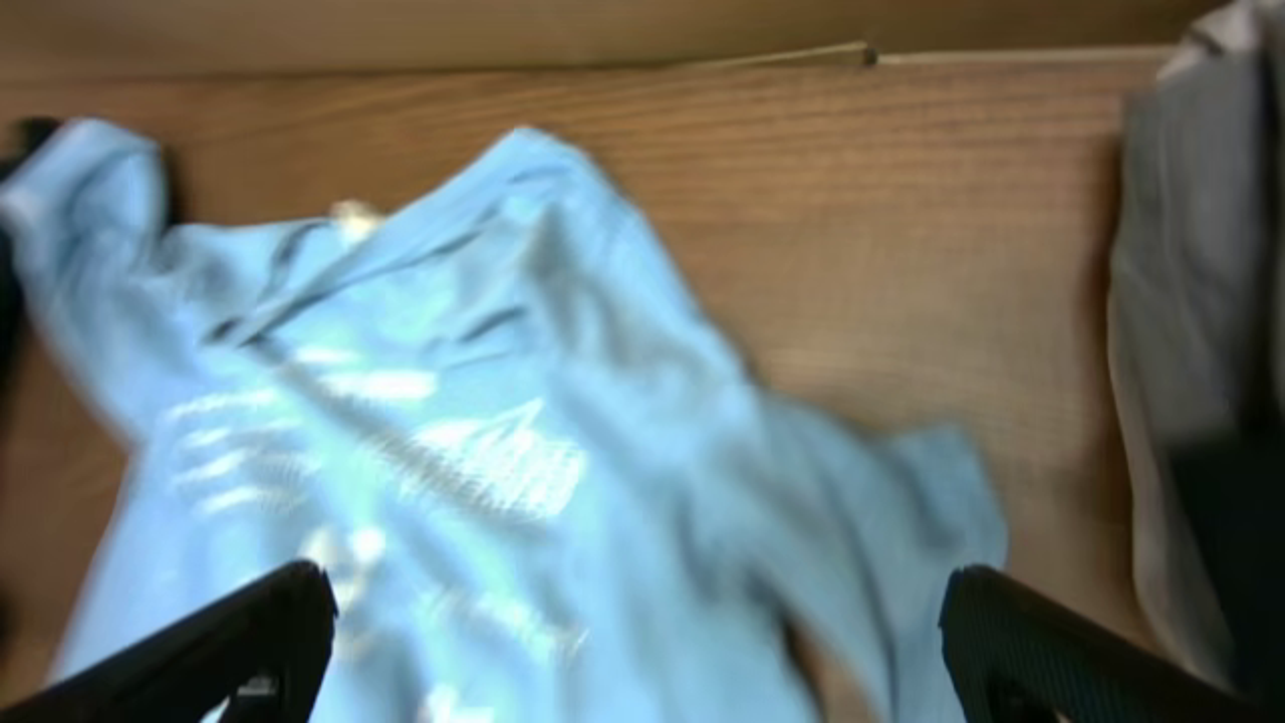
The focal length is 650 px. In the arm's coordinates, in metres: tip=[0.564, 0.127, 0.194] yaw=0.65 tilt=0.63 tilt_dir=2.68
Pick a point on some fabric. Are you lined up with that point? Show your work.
Fabric: pixel (430, 398)
Where the gripper would land if lowered vertically: (775, 501)
Gap right in the picture ≈ -0.173 m
Gap up in the picture ≈ 0.045 m
Picture right, in the arm's axes = (cos(yaw), sin(yaw)) = (cos(0.65), sin(0.65)) = (0.796, 0.605)
Picture up, in the arm's axes = (-sin(yaw), cos(yaw)) = (-0.605, 0.796)
Move = gap right × picture right + gap up × picture up = -0.173 × (0.796, 0.605) + 0.045 × (-0.605, 0.796) = (-0.165, -0.069) m
New position = tip + move = (0.564, 0.127) + (-0.165, -0.069) = (0.399, 0.058) m
Length of the move = √((-0.165)² + (-0.069)²) = 0.179 m
Lined up (within 0.02 m)? 0.179 ≥ 0.02, so no
